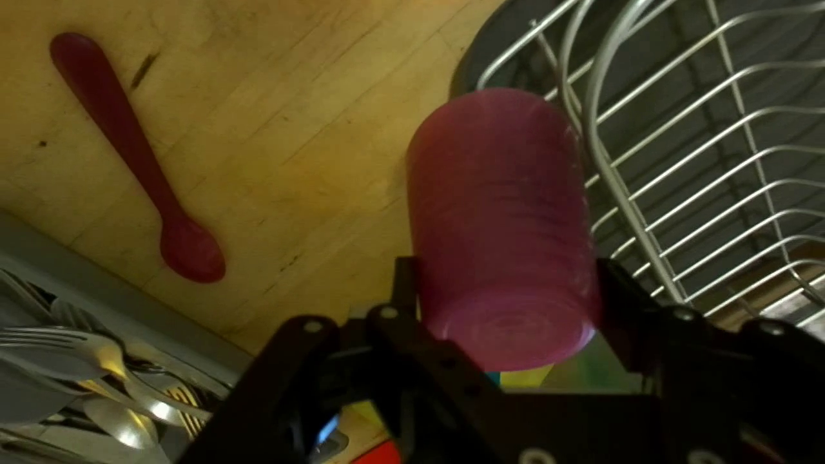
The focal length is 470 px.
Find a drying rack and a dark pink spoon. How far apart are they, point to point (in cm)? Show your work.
Drying rack: at (723, 229), depth ~ 31.6 cm
Dark pink spoon: at (190, 250), depth ~ 28.7 cm
Gap in the image plane ~ 34.2 cm
Depth gap = 31.6 - 28.7 = 2.9 cm
Straight-line distance = sqrt(gap in the image plane**2 + depth gap**2) = sqrt(34.2**2 + 2.9**2) = 34.3 cm
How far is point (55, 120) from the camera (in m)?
0.23
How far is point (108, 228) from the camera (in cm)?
27.4
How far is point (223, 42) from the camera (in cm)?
22.9
